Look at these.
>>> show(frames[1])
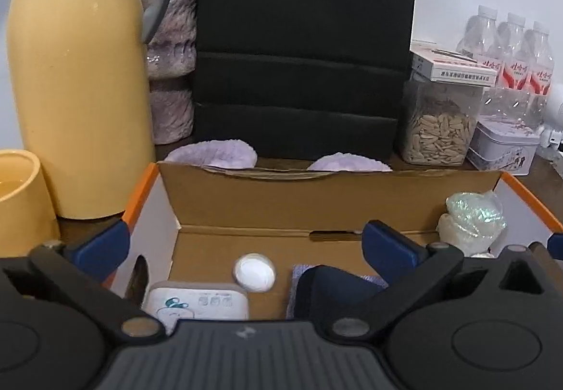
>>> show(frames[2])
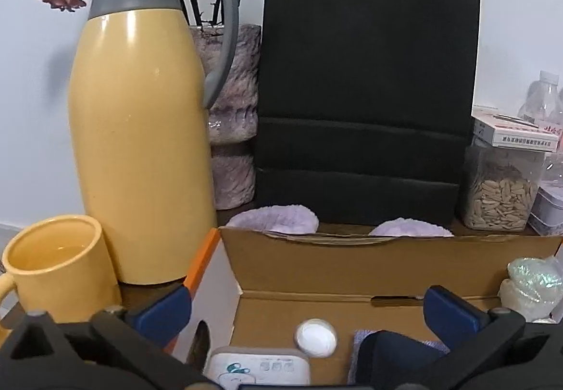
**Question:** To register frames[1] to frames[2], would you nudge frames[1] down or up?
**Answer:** down

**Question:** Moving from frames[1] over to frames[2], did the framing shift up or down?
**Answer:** up

